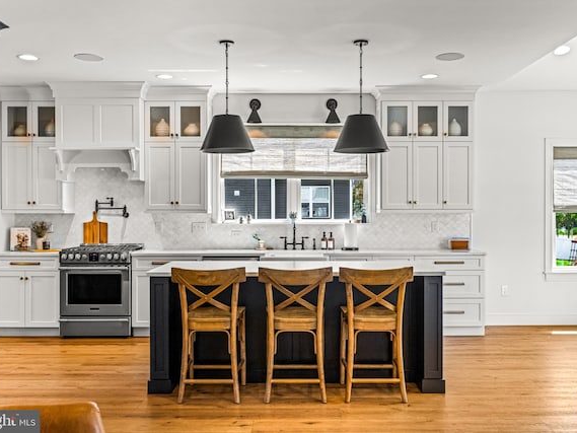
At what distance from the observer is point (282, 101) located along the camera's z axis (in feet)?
21.9

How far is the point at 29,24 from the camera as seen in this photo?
414 cm

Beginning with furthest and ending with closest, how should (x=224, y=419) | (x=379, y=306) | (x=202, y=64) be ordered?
(x=202, y=64) → (x=379, y=306) → (x=224, y=419)

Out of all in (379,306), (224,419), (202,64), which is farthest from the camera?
(202,64)

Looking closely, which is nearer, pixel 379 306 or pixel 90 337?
pixel 379 306

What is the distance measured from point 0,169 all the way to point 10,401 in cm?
312

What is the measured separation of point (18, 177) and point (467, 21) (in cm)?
481

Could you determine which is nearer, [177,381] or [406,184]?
[177,381]

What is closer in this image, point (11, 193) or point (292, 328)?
point (292, 328)

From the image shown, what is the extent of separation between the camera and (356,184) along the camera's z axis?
6.88m

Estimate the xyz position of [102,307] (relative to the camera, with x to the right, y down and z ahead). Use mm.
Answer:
(-1885, 927, 6003)

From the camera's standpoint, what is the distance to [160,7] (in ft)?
12.4

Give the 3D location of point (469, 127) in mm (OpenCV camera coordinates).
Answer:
(1961, -969, 6380)

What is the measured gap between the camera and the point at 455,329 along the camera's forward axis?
20.3ft

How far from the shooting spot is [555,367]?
15.9 ft

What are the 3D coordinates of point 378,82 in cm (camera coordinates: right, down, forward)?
(93, -139, 609)

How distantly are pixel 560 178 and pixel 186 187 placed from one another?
4.27 m

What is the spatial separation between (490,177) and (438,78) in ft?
4.85

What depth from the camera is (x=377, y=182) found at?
656 cm

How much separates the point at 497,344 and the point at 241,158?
131 inches

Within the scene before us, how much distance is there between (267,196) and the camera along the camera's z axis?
6882 mm

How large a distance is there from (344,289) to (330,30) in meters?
1.91

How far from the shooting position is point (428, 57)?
16.5ft
